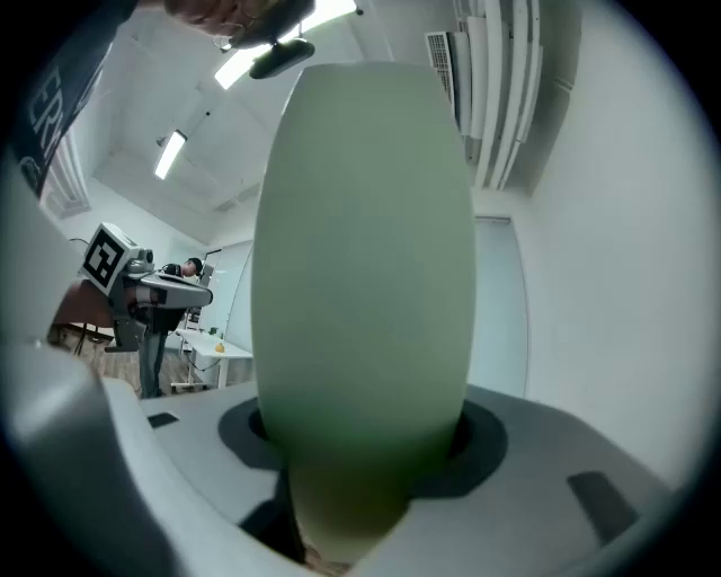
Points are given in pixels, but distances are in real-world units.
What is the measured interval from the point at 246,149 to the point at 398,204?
10.252 feet

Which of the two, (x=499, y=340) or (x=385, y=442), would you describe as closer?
(x=385, y=442)

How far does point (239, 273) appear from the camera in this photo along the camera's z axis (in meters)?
2.208

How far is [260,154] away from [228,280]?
6.449 ft

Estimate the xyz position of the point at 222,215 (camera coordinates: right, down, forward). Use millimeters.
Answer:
(-3481, -1820, 3371)

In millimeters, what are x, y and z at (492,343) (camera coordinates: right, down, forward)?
(932, 389, 1003)

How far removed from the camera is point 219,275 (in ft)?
8.040

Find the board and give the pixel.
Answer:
(362, 260)

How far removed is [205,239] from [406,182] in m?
4.818

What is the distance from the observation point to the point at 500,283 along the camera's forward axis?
1.110m

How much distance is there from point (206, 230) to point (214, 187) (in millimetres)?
1157

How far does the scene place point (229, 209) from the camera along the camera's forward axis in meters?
3.254

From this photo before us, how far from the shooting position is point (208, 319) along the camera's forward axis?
2.173 meters

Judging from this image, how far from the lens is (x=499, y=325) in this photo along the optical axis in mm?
1023

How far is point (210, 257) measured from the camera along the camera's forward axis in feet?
9.487

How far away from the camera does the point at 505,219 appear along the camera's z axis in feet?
4.051

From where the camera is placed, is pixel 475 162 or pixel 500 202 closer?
pixel 500 202

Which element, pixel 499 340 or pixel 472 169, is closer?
pixel 499 340
